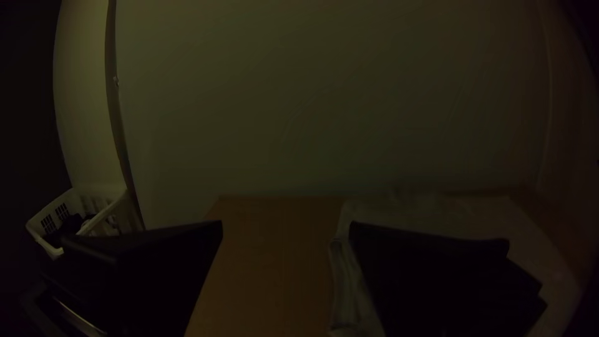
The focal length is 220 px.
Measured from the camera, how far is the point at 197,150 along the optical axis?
565mm

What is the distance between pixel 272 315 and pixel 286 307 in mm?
23

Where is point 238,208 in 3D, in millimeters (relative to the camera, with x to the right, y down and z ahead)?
(-115, 92, 512)

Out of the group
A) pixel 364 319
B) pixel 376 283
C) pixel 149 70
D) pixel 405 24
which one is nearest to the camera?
pixel 376 283

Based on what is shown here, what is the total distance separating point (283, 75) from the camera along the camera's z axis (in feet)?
1.56

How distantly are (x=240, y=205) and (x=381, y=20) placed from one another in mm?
592

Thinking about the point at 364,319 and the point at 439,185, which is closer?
the point at 364,319

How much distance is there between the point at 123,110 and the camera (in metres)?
0.53

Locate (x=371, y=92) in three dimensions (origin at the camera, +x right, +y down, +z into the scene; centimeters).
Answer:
(21.0, -19.2, 47.6)

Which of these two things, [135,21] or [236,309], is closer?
[236,309]

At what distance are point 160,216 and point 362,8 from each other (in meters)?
0.90

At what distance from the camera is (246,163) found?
1.877 ft

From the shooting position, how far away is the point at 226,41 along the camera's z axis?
447 mm

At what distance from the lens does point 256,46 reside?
0.45 m

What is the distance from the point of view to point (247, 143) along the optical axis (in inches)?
21.65

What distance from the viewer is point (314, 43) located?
1.444 ft

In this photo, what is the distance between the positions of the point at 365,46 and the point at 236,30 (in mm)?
316

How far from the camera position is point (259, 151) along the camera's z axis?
0.56 m

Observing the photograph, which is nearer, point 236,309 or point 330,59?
point 236,309

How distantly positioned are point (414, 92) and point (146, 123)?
2.488 feet

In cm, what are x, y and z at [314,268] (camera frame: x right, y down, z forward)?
(4.6, 15.9, 32.7)

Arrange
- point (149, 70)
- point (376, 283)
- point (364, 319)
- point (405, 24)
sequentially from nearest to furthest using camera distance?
1. point (376, 283)
2. point (364, 319)
3. point (405, 24)
4. point (149, 70)

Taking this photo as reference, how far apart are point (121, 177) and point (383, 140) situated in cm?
89.5
